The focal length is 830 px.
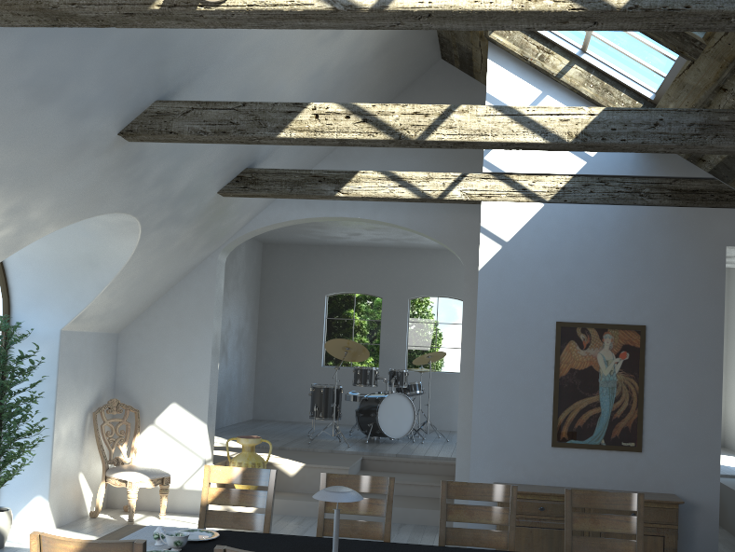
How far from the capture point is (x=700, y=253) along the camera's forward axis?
22.2ft

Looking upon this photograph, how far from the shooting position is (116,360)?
877 centimetres

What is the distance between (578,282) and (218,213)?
340 cm

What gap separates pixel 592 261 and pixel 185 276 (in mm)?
4219

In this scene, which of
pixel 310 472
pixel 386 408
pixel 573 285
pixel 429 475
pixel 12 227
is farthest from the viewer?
pixel 386 408

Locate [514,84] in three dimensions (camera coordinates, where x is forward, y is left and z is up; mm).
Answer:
(7125, -1270, 1647)

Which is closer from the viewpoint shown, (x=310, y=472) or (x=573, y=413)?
(x=573, y=413)

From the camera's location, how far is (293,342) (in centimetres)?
1378

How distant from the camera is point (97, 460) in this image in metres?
8.39

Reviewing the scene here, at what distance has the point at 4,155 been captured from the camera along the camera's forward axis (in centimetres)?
486

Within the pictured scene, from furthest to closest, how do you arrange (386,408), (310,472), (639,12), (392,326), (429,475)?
(392,326), (386,408), (429,475), (310,472), (639,12)

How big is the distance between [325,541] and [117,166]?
3.03 metres

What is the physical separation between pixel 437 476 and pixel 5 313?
16.4 feet

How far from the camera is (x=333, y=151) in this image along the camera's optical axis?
8.63 meters

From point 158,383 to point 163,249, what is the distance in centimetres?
170

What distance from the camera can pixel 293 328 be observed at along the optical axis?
13801 mm

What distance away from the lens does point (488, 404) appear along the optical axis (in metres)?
6.90

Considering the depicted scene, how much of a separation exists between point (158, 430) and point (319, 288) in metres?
5.52

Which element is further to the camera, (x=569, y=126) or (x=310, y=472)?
(x=310, y=472)

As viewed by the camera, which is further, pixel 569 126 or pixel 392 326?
pixel 392 326

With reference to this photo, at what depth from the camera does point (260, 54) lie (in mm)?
5913

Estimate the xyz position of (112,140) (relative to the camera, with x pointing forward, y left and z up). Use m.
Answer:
(5.52, 1.67, 0.89)

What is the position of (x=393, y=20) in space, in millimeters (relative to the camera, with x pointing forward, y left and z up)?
(3326, -106, 1018)
